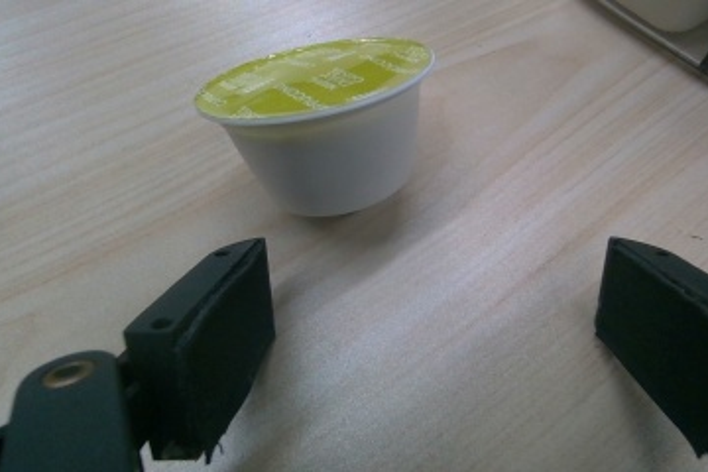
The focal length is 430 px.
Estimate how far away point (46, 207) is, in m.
0.124
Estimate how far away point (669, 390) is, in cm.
7.3
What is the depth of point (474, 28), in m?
0.162
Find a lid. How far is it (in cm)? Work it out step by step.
Position in the image: (321, 79)
Opposite edges: (199, 110), (432, 51)
Size in pixels = sqrt((432 - 199)^2 + (110 - 51)^2) = 240 px
Real size ≈ 5.2 cm
Depth = focal length * real size / size in pixels = 430 * 5.2 / 240 = 9.3 cm
